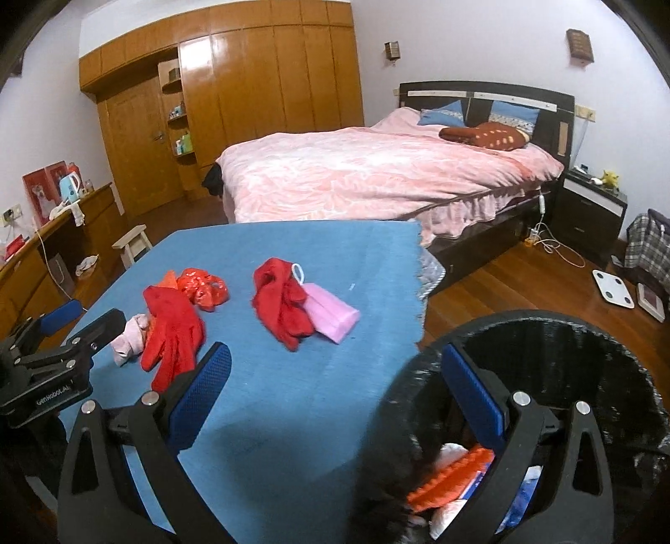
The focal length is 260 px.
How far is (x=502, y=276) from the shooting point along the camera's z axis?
1037 millimetres

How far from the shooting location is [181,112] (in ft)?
7.118

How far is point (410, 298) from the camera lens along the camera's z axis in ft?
0.997

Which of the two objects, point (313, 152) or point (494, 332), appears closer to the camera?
point (494, 332)

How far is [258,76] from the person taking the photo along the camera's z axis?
2.248 metres

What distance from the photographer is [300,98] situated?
263.6 cm

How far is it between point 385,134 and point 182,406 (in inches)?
71.93

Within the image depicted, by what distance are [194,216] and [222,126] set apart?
1162 mm

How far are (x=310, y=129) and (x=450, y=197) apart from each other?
277.1 centimetres

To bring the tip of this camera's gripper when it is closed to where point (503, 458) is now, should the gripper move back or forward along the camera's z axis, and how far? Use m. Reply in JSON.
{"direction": "back", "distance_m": 0.090}

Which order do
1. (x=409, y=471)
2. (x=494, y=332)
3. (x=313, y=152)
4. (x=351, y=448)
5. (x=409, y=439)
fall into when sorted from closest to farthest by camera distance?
(x=409, y=471), (x=409, y=439), (x=351, y=448), (x=494, y=332), (x=313, y=152)

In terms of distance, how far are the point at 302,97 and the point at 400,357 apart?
3363 mm

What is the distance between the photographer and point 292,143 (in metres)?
1.458

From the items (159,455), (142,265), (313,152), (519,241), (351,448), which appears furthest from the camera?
(519,241)

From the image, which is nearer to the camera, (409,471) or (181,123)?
(409,471)

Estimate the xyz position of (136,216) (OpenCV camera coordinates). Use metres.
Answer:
(-2.824, -0.823, 2.751)

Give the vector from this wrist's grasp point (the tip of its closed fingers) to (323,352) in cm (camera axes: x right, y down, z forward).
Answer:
(-1.4, 4.0, 11.6)

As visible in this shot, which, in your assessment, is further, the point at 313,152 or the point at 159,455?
the point at 313,152

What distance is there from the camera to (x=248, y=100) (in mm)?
2369

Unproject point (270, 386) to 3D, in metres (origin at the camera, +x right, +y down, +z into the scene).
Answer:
(-0.061, 0.103, 0.217)

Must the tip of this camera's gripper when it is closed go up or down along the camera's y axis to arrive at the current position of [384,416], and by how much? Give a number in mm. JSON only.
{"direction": "down", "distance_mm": 65}

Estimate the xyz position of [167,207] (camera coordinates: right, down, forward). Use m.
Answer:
(-2.210, -0.882, 2.754)

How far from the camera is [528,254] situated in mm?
1152

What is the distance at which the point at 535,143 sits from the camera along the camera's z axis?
122.3cm

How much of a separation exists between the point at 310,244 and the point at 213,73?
119.39 inches

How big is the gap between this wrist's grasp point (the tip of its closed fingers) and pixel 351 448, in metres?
0.101

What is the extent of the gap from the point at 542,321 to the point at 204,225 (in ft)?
7.500
